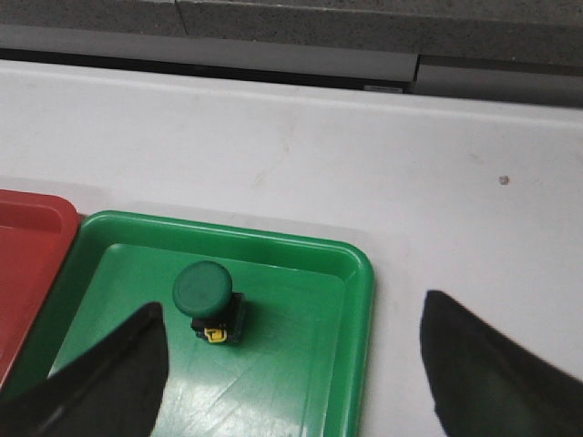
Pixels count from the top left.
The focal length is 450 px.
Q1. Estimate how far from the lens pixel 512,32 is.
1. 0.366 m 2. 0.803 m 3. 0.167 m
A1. 1. 0.366 m

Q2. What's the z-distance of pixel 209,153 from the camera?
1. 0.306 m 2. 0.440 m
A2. 2. 0.440 m

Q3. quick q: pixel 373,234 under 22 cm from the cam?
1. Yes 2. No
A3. 2. No

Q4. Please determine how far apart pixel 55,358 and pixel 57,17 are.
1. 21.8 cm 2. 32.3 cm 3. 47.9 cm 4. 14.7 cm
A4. 2. 32.3 cm

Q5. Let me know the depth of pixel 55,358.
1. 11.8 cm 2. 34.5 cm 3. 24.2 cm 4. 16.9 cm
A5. 2. 34.5 cm

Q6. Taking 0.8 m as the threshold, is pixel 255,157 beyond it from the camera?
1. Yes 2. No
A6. 2. No

